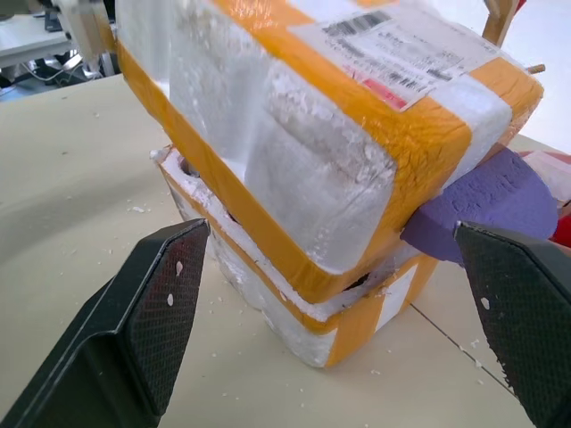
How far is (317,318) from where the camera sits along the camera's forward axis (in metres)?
0.22

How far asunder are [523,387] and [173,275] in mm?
77

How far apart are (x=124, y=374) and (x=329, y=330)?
0.591ft

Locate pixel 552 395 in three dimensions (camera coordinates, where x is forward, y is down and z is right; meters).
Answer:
(0.064, 0.034, 0.050)

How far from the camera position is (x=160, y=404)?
6.8 cm

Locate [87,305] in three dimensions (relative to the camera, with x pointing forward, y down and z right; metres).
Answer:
(0.063, 0.017, -0.035)

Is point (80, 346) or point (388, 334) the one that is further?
point (388, 334)

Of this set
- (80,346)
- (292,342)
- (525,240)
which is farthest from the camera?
(292,342)

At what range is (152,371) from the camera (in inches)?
2.57

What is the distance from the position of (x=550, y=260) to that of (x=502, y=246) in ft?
0.04

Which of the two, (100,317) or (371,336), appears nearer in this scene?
(100,317)

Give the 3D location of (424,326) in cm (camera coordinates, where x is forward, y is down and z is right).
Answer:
(32.5, 10.6, 13.3)

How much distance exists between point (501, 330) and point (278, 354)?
0.814 ft

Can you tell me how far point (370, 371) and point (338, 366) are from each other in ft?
0.09

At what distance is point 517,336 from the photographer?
74 millimetres

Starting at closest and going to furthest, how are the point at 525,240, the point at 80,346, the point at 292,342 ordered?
the point at 80,346, the point at 525,240, the point at 292,342

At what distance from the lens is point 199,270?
95mm

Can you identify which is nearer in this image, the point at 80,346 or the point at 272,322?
the point at 80,346

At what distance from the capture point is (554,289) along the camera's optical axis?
64 mm

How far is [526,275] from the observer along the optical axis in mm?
71

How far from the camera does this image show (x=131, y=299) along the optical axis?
63 mm

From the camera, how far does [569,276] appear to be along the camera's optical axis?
0.07 metres

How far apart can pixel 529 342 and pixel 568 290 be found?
1.5 cm
